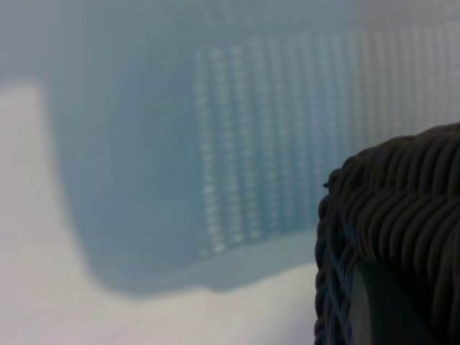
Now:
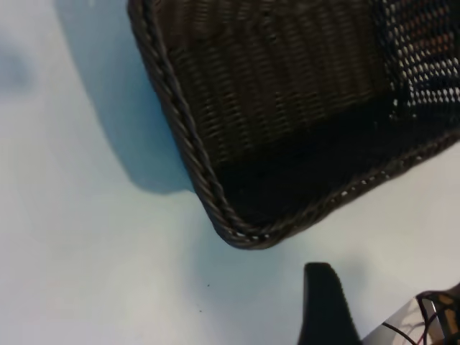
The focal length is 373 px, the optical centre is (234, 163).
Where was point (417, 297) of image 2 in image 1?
out of view
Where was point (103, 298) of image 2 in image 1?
out of view
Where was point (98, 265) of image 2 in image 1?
out of view
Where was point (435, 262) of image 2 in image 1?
out of view
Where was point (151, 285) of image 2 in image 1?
out of view
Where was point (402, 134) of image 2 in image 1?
out of view
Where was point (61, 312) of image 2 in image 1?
out of view
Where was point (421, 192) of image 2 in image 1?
out of view
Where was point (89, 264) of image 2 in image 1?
out of view
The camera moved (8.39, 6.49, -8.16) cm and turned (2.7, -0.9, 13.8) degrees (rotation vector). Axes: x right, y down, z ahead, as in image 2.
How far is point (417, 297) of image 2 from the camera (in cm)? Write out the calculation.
Match in image 1: out of view, so can't triangulate
Depth by eye ~ 43.2 cm
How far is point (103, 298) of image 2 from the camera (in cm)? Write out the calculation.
Match in image 1: out of view, so can't triangulate
Depth by eye ~ 27.5 cm
